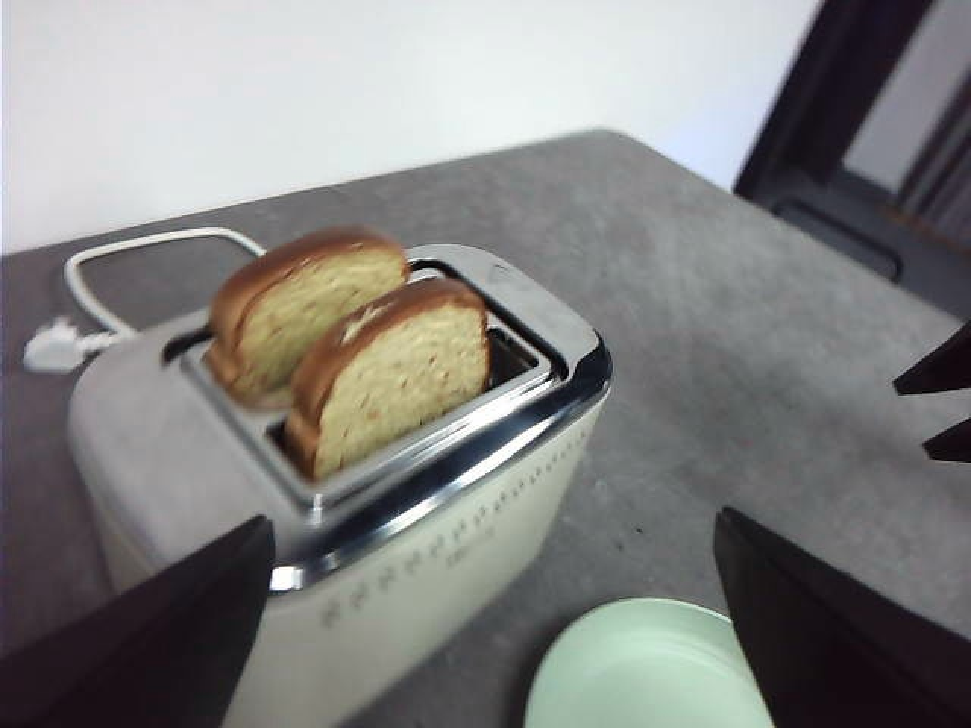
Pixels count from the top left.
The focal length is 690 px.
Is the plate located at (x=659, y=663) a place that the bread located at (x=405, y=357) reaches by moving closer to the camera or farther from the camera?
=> farther
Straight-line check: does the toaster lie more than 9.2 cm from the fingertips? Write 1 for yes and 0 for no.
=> 1
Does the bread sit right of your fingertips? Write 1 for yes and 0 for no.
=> 0
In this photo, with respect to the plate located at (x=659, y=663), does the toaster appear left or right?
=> left
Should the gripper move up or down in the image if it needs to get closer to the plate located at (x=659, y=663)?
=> down
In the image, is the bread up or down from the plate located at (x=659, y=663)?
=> up
